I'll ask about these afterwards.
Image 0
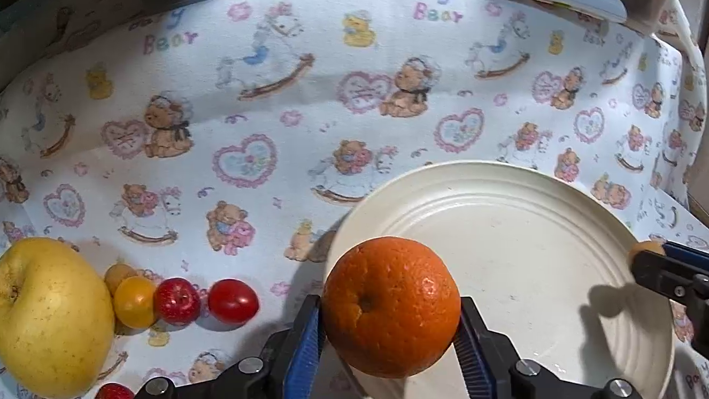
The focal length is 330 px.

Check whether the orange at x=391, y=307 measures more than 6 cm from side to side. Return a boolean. false
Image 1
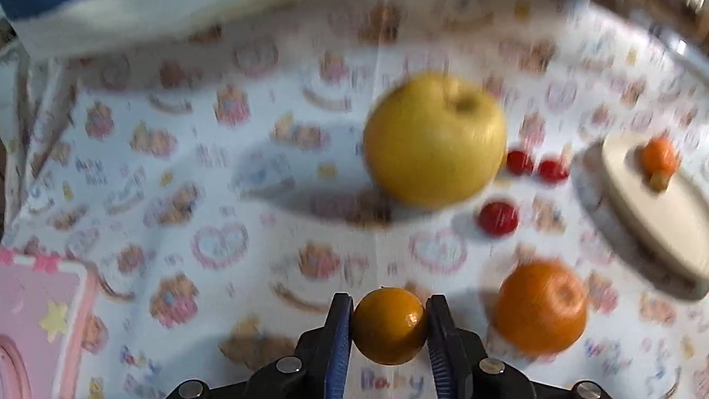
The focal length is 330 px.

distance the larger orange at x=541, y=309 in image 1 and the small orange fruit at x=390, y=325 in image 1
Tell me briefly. Approximately 7.5 cm.
